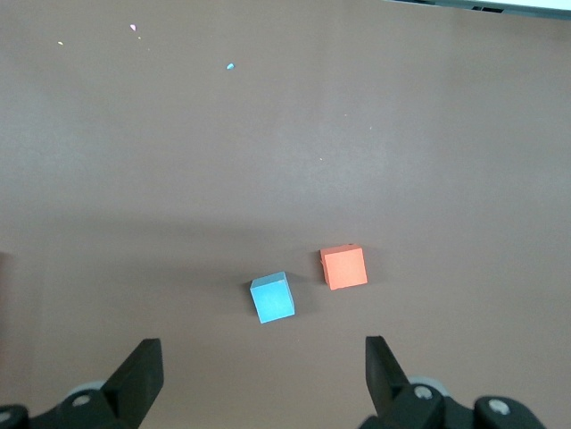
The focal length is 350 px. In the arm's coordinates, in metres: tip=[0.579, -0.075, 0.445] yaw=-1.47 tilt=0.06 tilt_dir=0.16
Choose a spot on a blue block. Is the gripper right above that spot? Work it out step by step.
Blue block: pixel (270, 290)
Going straight down, the gripper lands at: (280, 234)
Gap right in the image ≈ -0.015 m
Gap up in the image ≈ -0.085 m
Image right, in the arm's axes = (cos(yaw), sin(yaw)) = (cos(-1.47), sin(-1.47)) = (0.101, -0.995)
Image up, in the arm's axes = (-sin(yaw), cos(yaw)) = (0.995, 0.101)
Move = gap right × image right + gap up × image up = -0.015 × (0.101, -0.995) + (-0.085) × (0.995, 0.101) = (-0.086, 0.006) m
Goal = tip + move = (0.579, -0.075) + (-0.086, 0.006) = (0.493, -0.069) m
Distance to move = √((-0.086)² + 0.006²) = 0.086 m
Lined up (within 0.02 m)? 0.086 ≥ 0.02, so no
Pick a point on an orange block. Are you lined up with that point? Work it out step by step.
Orange block: pixel (343, 261)
Going straight down, the gripper lands at: (280, 234)
Gap right in the image ≈ 0.104 m
Gap up in the image ≈ -0.039 m
Image right, in the arm's axes = (cos(yaw), sin(yaw)) = (cos(-1.47), sin(-1.47)) = (0.101, -0.995)
Image up, in the arm's axes = (-sin(yaw), cos(yaw)) = (0.995, 0.101)
Move = gap right × image right + gap up × image up = 0.104 × (0.101, -0.995) + (-0.039) × (0.995, 0.101) = (-0.028, -0.107) m
Goal = tip + move = (0.579, -0.075) + (-0.028, -0.107) = (0.551, -0.182) m
Distance to move = √((-0.028)² + (-0.107)²) = 0.111 m
Lined up (within 0.02 m)? 0.111 ≥ 0.02, so no
